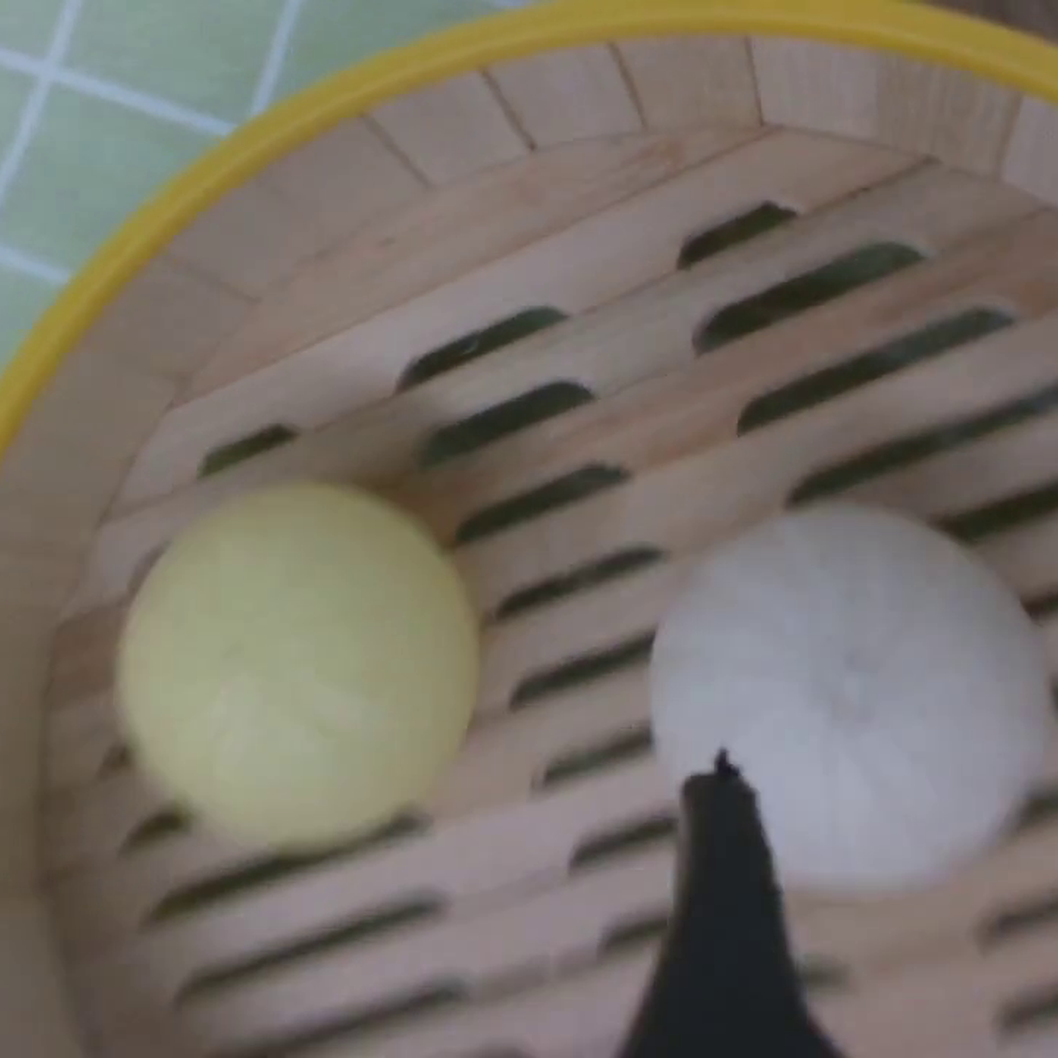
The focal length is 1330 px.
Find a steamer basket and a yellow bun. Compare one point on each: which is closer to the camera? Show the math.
Steamer basket: at (654, 269), depth: about 20.7 cm
Yellow bun: at (301, 637), depth: about 18.4 cm
Depths: 18.4 < 20.7
Closer to the camera: yellow bun
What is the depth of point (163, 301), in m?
0.203
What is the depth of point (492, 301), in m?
0.213
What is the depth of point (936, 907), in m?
0.192
